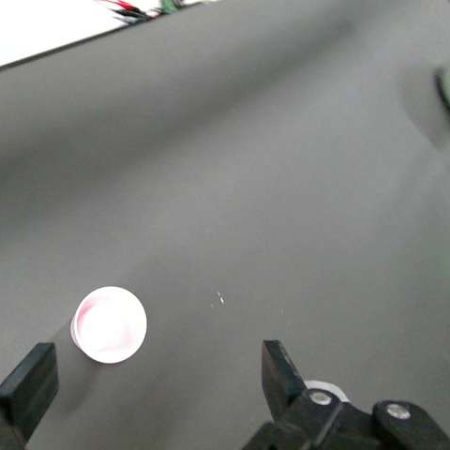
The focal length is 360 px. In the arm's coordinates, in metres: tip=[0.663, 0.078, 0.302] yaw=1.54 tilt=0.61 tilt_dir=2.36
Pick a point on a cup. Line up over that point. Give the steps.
Cup: pixel (109, 325)
Spot straight below the gripper: (66, 362)
Gap right in the image ≈ 0.041 m
Gap up in the image ≈ 0.040 m
Image right, in the arm's axes = (cos(yaw), sin(yaw)) = (cos(1.54), sin(1.54)) = (0.031, 1.000)
Image up, in the arm's axes = (-sin(yaw), cos(yaw)) = (-1.000, 0.031)
Move = gap right * image right + gap up * image up = 0.041 * (0.031, 1.000) + 0.040 * (-1.000, 0.031) = (-0.039, 0.042) m
New position = tip + move = (0.663, 0.078) + (-0.039, 0.042) = (0.624, 0.120) m
Length of the move = sqrt((-0.039)^2 + 0.042^2) = 0.057 m
Lined up to begin with (within 0.02 m)? 0.057 >= 0.02, so no
